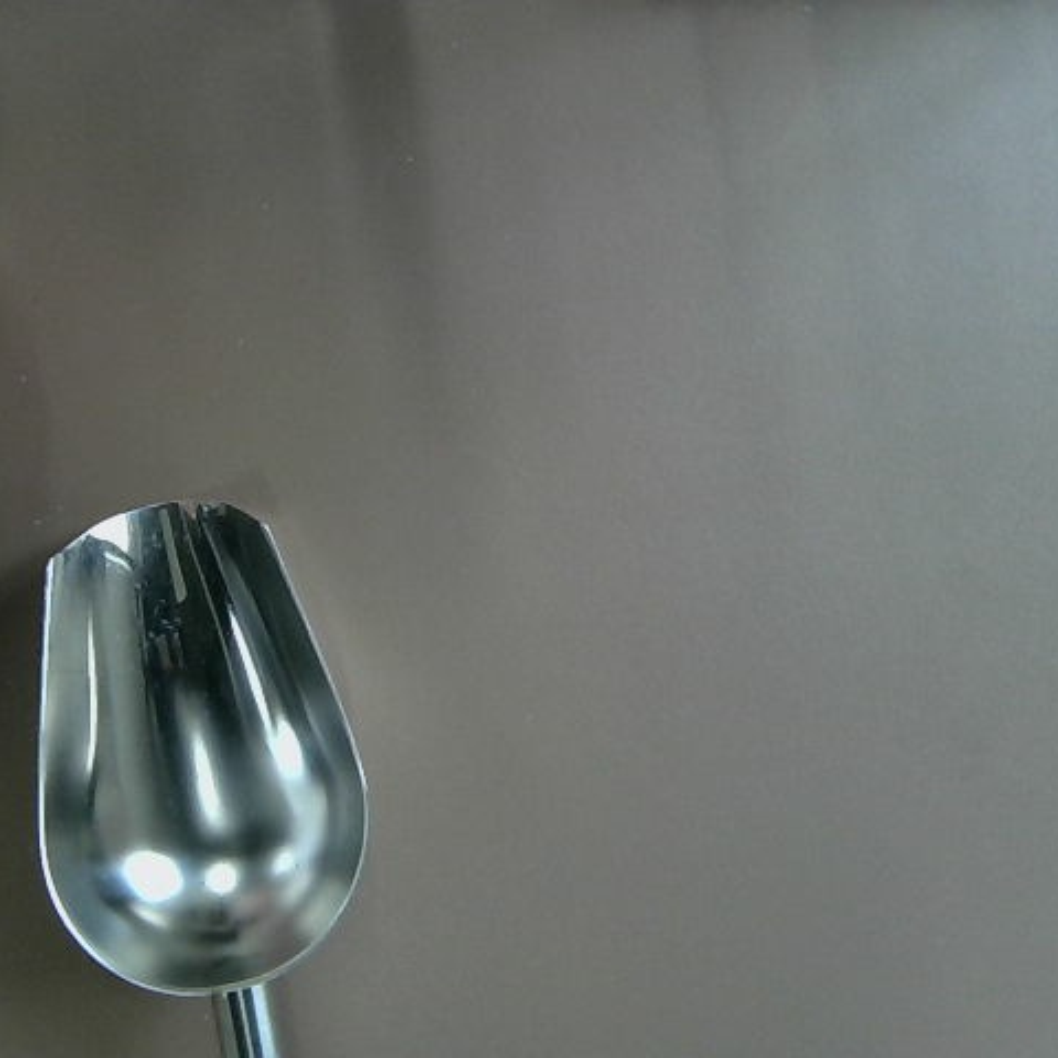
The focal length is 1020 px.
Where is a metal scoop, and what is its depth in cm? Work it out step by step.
Pixel: (201, 783)
Opposite edges: (202, 505), (202, 992)
Size in the image = 992 − 505 = 487 px
Actual size ≈ 14.6 cm
Distance from the camera = focal length × actual size / size in the image = 1020 × 14.6 / 487 = 30.6 cm
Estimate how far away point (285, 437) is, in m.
0.343
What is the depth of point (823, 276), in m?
0.358
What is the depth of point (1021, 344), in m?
0.366
